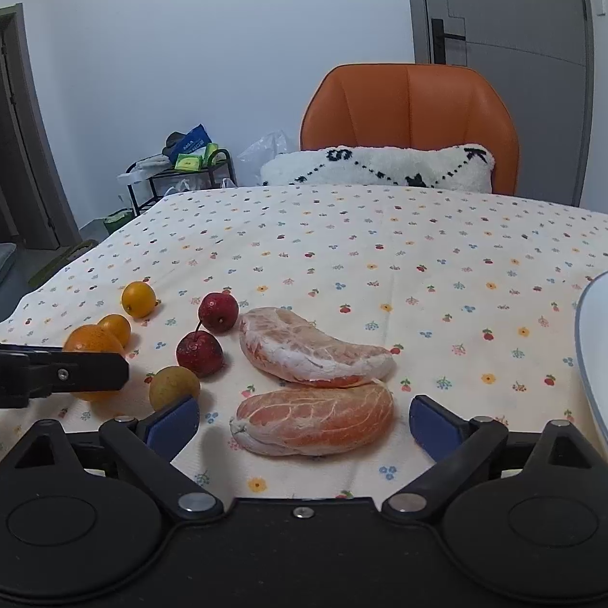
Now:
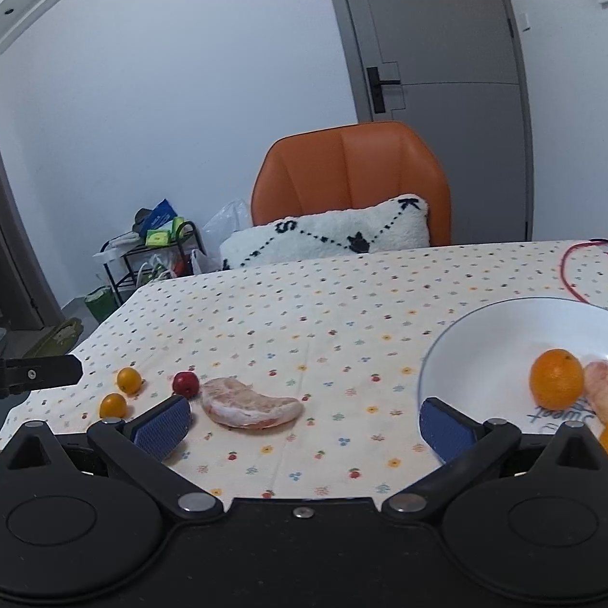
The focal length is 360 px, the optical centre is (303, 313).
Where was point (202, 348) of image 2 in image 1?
[242, 267]
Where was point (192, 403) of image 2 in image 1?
[226, 340]
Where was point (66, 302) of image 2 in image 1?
[84, 223]
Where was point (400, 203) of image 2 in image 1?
[466, 152]
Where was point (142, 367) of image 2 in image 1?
[158, 284]
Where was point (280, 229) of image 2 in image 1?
[332, 157]
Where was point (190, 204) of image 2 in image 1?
[225, 132]
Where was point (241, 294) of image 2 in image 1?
[295, 210]
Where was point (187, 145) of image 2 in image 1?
[231, 71]
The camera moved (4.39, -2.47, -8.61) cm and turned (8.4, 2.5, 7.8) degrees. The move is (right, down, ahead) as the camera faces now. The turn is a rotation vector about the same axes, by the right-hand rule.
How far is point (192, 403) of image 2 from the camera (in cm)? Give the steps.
Match in image 1: (226, 340)
Lens distortion: too large to triangulate
Depth by eye ≈ 29.1 cm
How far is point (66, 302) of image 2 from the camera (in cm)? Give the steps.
Match in image 1: (84, 223)
Lens distortion: too large to triangulate
Depth by eye ≈ 245.6 cm
